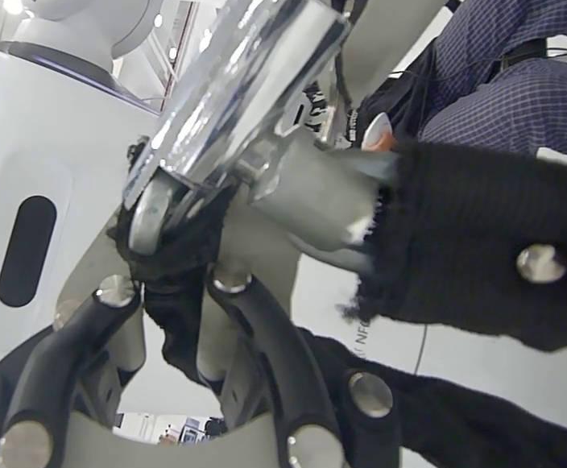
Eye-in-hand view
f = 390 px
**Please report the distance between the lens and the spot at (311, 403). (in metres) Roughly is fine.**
About 0.07 metres from the camera.

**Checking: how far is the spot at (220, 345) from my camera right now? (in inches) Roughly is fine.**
Roughly 3 inches from the viewpoint.

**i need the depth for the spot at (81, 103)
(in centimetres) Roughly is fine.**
The depth is 23 centimetres.

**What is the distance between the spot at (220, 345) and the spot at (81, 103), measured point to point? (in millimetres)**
That's roughly 220 millimetres.

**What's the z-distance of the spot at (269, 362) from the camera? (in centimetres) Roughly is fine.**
It's 7 centimetres away.

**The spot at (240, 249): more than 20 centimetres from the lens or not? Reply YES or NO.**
NO

